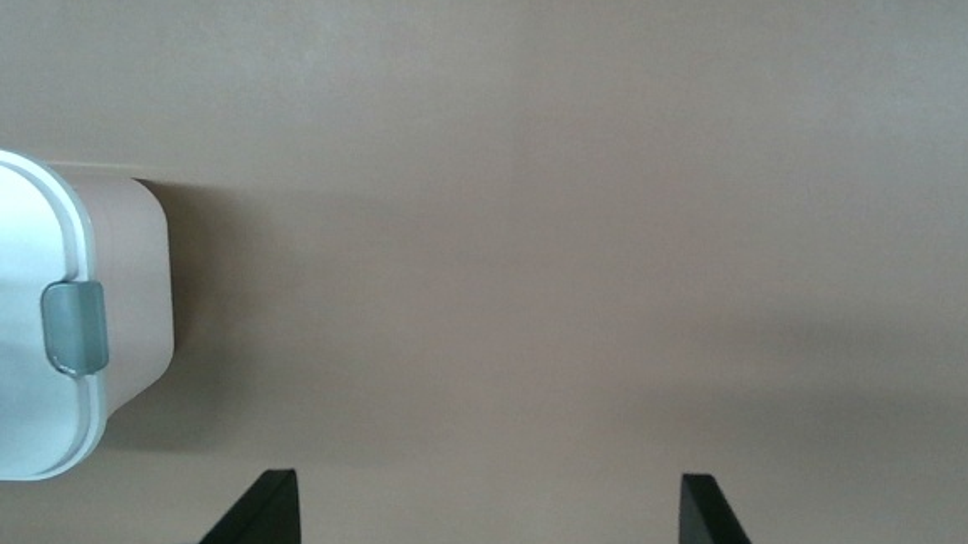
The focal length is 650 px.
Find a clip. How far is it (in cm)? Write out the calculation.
Position in the image: (72, 325)
Edges: (71, 281), (78, 378)
Apparent span = √((78 − 71)² + (378 − 281)²) = 97 px
Real span ≈ 6.5 cm
Distance = focal length × real span ÷ apparent span = 650 × 6.5 ÷ 97 = 43.6 cm
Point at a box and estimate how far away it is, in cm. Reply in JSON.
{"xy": [36, 354], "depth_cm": 42.9}
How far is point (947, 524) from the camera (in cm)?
60.0
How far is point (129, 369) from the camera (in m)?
0.501
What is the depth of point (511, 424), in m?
0.600
